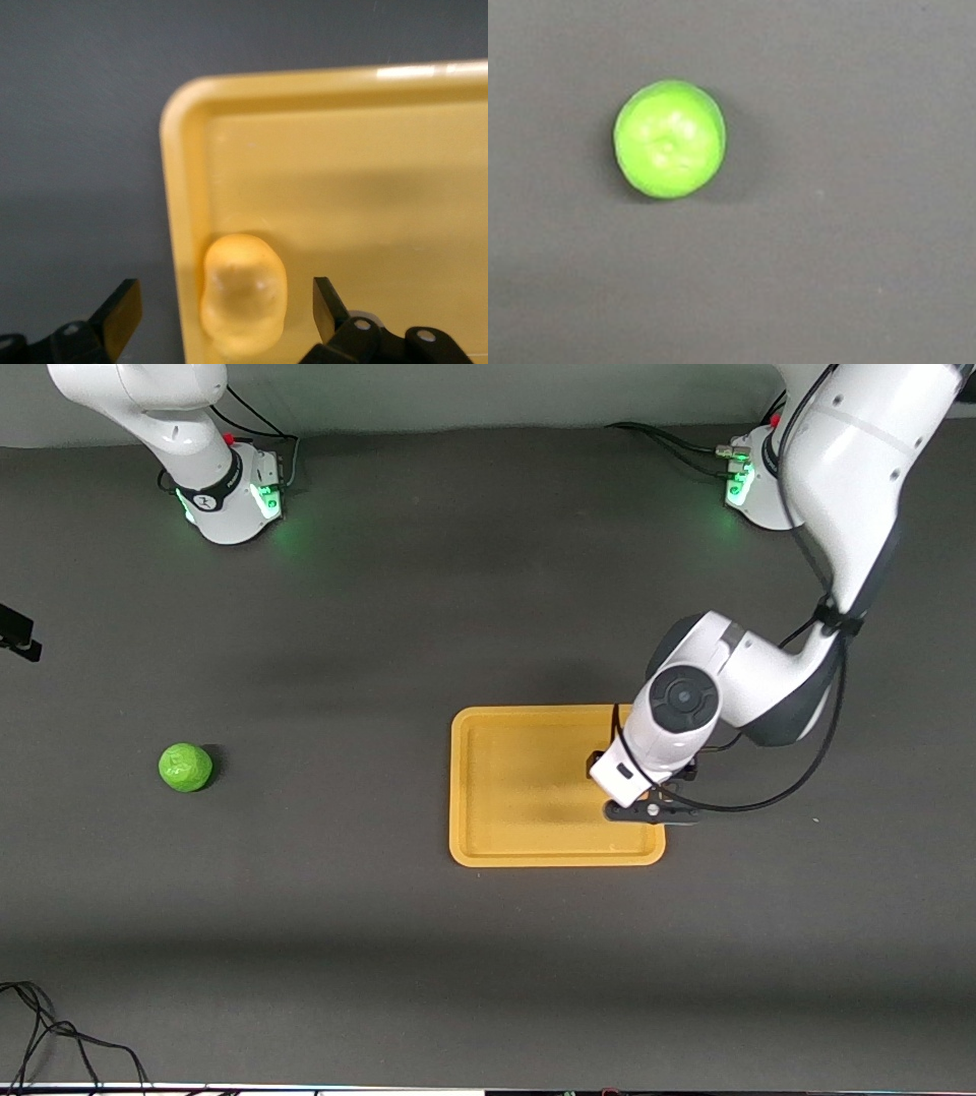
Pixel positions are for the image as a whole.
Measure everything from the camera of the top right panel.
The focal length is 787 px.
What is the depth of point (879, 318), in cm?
58.8
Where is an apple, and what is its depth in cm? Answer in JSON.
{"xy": [673, 136], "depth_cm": 49.7}
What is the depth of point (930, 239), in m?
0.575
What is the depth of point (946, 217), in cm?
57.2
